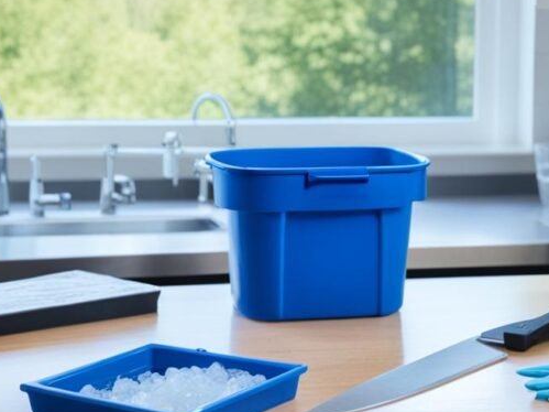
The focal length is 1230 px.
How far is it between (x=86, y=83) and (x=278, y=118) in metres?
0.53

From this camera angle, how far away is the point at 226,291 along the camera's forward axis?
6.11 feet

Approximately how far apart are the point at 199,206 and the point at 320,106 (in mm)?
520

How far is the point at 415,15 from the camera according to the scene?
3.41 meters

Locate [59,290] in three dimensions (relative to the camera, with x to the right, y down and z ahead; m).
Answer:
(-0.29, 0.12, 1.71)

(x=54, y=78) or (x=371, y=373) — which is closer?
(x=371, y=373)

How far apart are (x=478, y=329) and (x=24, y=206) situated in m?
1.75

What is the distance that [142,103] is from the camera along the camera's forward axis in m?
3.34

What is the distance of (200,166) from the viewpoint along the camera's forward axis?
9.91ft

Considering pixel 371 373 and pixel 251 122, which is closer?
pixel 371 373

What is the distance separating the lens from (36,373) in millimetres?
1425

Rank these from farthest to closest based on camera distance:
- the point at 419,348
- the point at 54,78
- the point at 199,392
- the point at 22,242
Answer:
the point at 54,78
the point at 22,242
the point at 419,348
the point at 199,392

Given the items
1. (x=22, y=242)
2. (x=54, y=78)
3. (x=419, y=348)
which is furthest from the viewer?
(x=54, y=78)

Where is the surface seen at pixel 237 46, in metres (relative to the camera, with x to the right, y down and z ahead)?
(-0.10, -0.43, 3.35)

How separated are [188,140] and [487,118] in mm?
846

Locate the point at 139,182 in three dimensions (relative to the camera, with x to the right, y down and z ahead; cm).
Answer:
(-35, -6, 321)

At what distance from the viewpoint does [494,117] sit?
3446 millimetres

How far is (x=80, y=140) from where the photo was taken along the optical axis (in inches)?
130

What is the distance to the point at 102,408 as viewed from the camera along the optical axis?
123 centimetres

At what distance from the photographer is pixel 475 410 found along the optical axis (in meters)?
1.29

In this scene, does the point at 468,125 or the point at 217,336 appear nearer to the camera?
the point at 217,336

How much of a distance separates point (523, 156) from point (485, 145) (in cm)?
16

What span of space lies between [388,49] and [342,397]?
7.21 ft
